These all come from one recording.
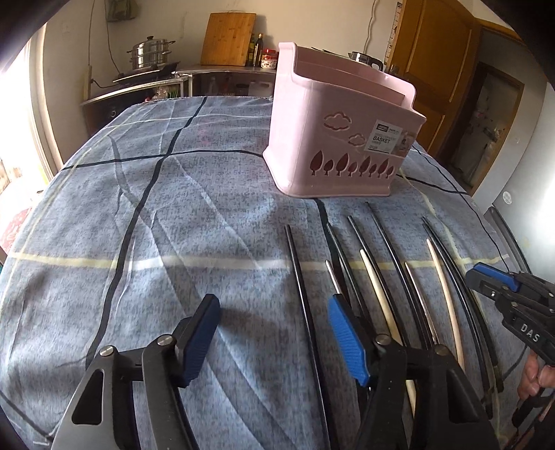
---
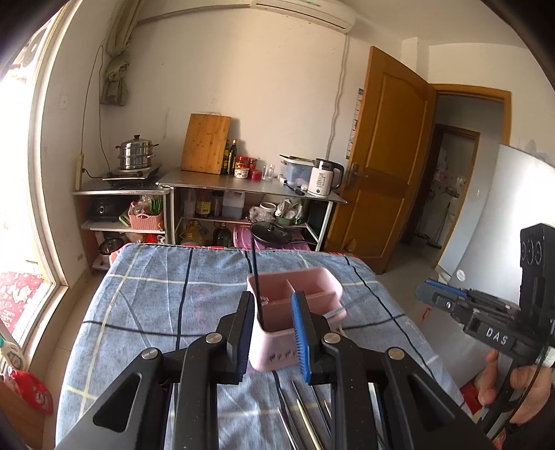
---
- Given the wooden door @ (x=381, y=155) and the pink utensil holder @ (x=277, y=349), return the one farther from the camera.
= wooden door
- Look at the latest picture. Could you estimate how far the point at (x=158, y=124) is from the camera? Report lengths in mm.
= 1248
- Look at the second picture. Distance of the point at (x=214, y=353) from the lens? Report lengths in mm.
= 70
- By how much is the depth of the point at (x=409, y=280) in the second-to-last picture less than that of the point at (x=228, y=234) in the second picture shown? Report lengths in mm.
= 1518
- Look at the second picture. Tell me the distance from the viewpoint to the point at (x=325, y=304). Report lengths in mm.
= 347
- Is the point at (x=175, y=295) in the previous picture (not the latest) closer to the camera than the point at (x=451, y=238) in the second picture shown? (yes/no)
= Yes.
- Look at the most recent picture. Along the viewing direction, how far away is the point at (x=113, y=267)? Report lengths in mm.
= 441
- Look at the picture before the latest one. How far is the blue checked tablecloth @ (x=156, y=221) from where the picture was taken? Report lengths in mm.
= 153
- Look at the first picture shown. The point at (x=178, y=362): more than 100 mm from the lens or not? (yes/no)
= No.
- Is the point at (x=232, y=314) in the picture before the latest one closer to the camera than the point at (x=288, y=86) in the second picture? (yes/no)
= Yes.
